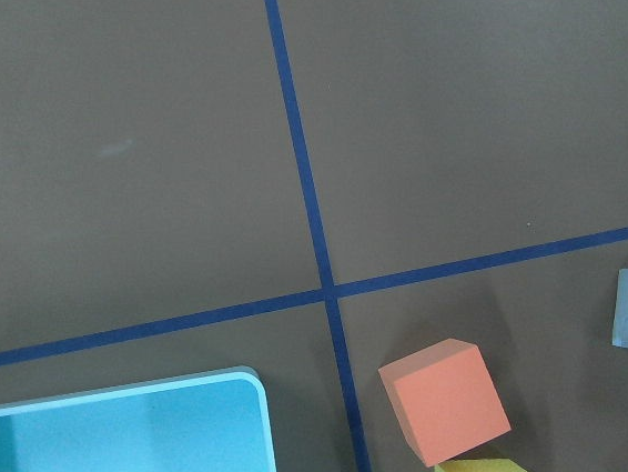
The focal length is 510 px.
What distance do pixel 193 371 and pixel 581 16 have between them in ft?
1.424

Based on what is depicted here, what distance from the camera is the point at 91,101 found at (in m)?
0.407

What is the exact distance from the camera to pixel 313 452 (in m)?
0.389

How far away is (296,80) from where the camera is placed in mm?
418

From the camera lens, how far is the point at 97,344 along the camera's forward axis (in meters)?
0.388

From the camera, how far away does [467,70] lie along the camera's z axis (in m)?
0.428

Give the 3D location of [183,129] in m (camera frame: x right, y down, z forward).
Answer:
(-0.103, -0.084, 0.409)

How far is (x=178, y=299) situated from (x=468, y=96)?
11.23 inches

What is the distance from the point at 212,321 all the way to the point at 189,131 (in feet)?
0.493

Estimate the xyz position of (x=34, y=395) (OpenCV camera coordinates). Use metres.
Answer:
(-0.208, 0.119, 0.382)

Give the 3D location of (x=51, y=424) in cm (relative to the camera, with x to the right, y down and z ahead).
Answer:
(-19.4, 14.0, 37.8)

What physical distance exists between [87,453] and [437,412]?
0.841 feet

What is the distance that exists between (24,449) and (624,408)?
1.513ft

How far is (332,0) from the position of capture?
42.7cm

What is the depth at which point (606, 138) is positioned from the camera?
0.429 m

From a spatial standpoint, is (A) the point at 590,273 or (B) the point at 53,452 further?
(A) the point at 590,273

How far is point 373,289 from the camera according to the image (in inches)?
15.93

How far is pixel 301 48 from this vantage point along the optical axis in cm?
42.1

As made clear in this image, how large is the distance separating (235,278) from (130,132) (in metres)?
0.141

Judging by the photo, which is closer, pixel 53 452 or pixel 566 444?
pixel 53 452

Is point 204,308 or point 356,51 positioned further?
point 356,51
